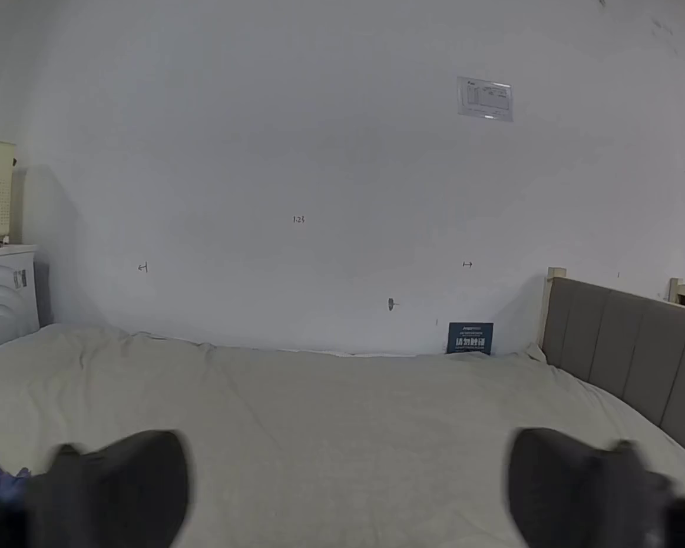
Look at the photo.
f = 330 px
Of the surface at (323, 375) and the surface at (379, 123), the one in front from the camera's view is the surface at (323, 375).
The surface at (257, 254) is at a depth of 117 cm.
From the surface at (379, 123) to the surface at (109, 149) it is 113 cm.
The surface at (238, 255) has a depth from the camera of 118 cm.
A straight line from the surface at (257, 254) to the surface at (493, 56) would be 121 cm long.
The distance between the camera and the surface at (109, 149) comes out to 115 cm.
